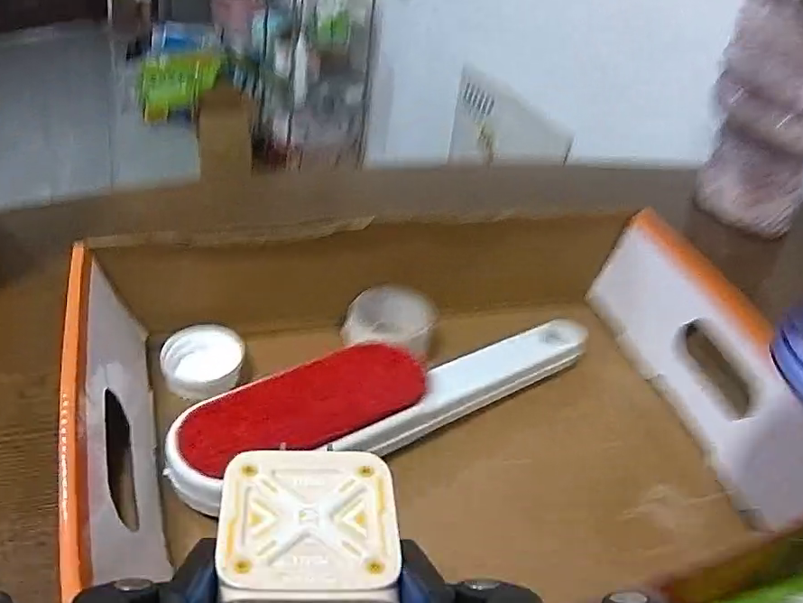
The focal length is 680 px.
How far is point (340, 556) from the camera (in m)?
0.133
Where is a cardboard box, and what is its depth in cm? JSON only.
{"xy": [616, 473], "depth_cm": 30.3}
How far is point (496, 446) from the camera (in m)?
0.313
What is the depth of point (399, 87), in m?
1.699
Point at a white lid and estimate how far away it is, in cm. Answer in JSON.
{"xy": [200, 359], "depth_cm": 32.4}
